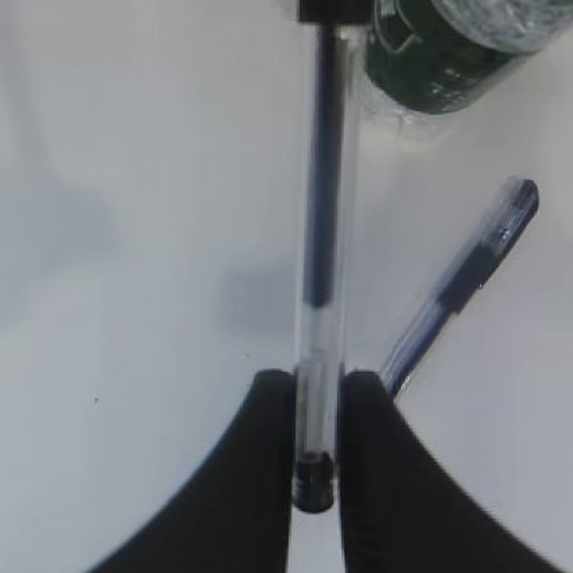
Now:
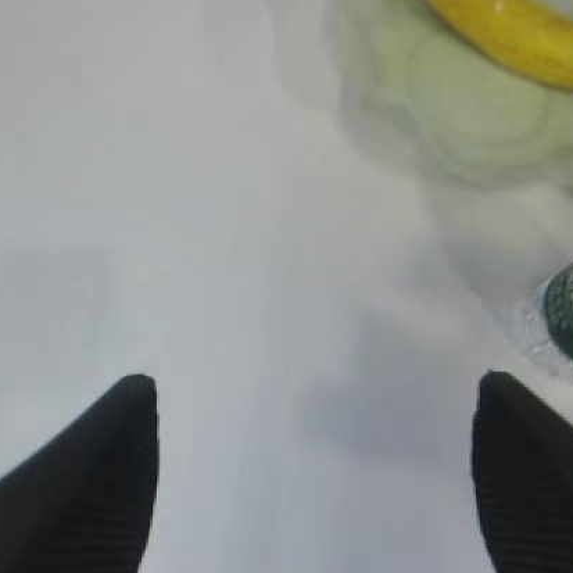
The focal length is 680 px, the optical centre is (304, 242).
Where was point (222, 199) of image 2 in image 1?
out of view
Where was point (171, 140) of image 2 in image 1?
out of view
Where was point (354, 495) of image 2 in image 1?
[108, 255]
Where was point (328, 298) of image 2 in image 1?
[81, 14]
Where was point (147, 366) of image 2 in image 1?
out of view
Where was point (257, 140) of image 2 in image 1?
out of view
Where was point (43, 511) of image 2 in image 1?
on the gripper
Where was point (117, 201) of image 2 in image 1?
out of view
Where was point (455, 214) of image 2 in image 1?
out of view
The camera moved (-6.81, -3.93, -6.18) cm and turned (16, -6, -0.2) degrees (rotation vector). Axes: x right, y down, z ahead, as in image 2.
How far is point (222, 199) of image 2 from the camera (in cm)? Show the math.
Same point in image 1: out of view, so can't triangulate
Depth by eye ≈ 35.9 cm
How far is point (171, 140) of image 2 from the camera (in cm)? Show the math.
Same point in image 1: out of view, so can't triangulate
Depth by eye ≈ 36.9 cm
